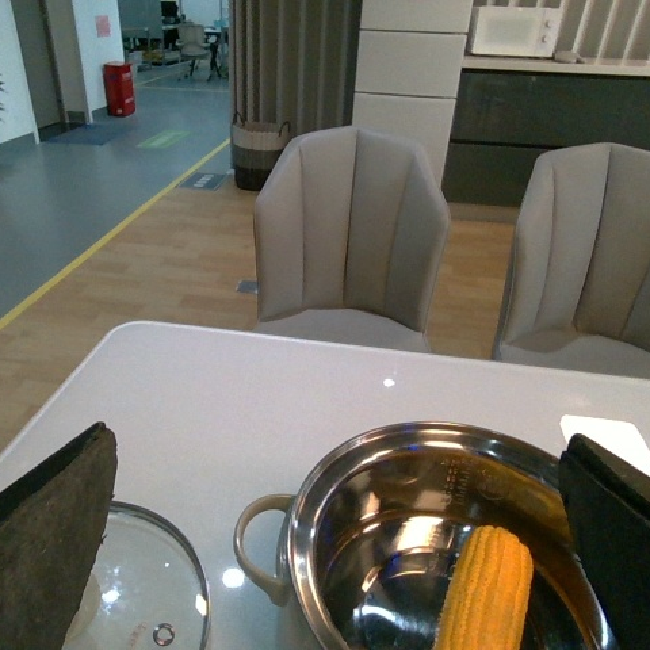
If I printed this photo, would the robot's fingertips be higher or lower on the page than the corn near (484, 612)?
Higher.
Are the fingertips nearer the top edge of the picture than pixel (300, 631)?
Yes.
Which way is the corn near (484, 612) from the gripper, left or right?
Right.
